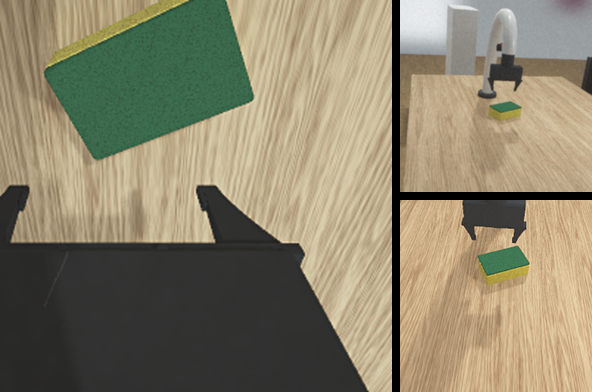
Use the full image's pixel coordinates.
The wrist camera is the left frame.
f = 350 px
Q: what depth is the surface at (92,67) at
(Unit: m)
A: 0.193
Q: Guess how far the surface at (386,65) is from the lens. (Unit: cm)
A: 27.7
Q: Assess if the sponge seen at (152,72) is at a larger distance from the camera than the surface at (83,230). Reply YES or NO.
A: NO
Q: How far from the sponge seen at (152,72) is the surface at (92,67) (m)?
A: 0.037
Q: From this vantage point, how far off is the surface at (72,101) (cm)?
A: 20.4
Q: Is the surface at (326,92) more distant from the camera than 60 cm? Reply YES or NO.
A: NO
